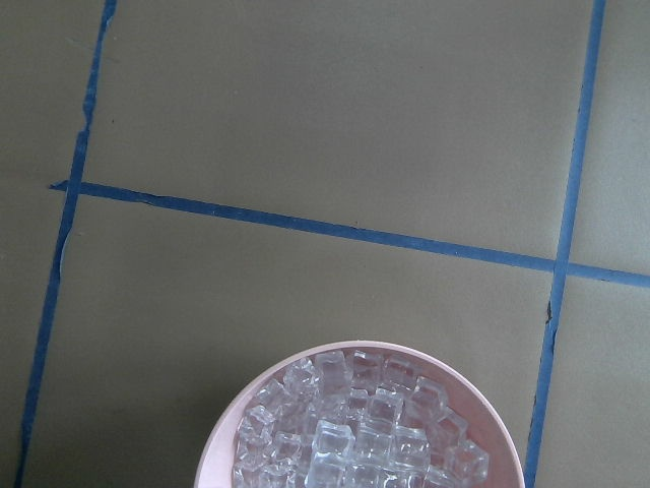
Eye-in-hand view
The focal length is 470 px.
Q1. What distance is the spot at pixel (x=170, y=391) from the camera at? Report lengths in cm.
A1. 37.8 cm.

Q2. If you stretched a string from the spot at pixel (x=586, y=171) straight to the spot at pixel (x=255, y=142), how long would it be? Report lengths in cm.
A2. 27.6 cm.

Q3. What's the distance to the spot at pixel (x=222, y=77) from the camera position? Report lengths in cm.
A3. 38.7 cm.

